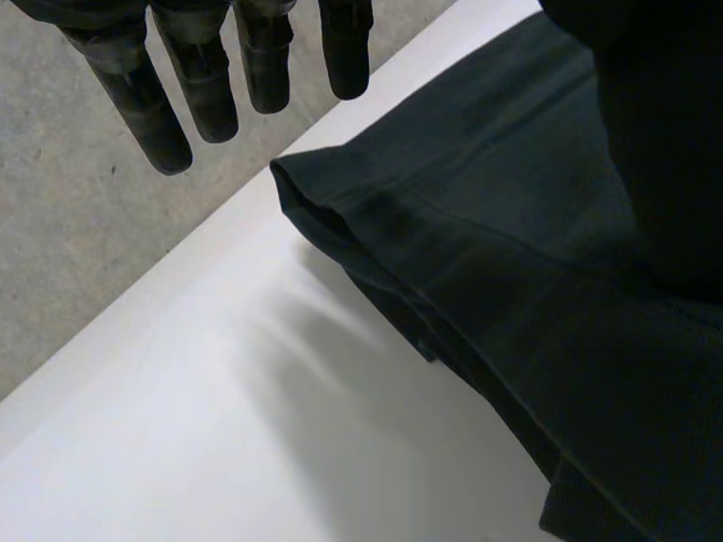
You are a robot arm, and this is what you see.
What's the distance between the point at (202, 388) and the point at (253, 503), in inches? 4.5 inches
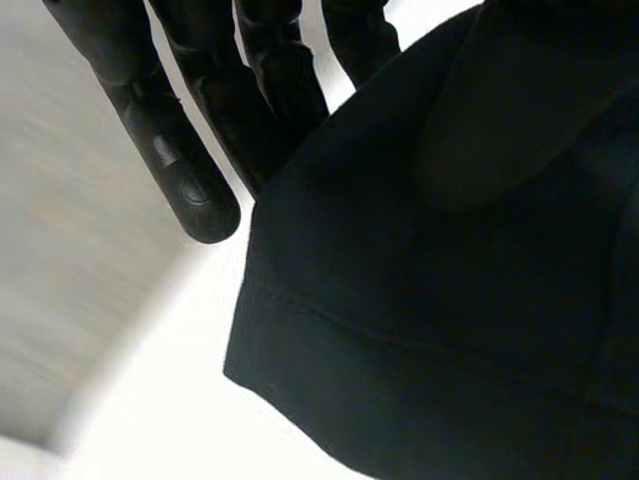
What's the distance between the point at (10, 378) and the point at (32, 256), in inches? 6.2 inches
